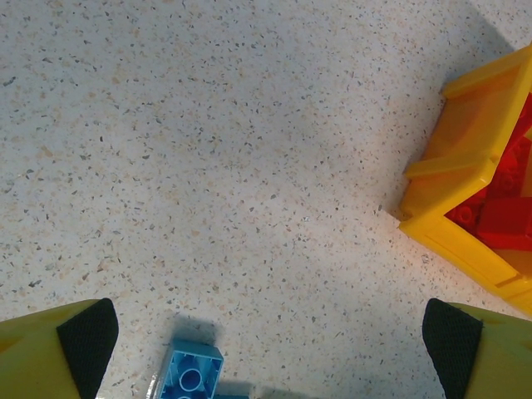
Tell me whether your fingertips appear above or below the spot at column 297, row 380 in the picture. In the picture, the fingertips are above the spot at column 297, row 380.
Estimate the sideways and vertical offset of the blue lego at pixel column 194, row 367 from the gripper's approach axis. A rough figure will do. You'd move 4 cm to the left and 10 cm down.
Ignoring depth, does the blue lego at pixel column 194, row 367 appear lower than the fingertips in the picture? Yes.
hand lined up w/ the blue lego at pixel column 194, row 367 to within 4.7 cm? no
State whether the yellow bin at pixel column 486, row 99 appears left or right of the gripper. Going by the photo, right.
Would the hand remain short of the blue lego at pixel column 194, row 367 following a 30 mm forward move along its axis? yes
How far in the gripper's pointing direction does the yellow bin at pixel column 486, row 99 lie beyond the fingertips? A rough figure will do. Looks like 19 cm.
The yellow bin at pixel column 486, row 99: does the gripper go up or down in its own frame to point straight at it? It's up in the gripper's frame.
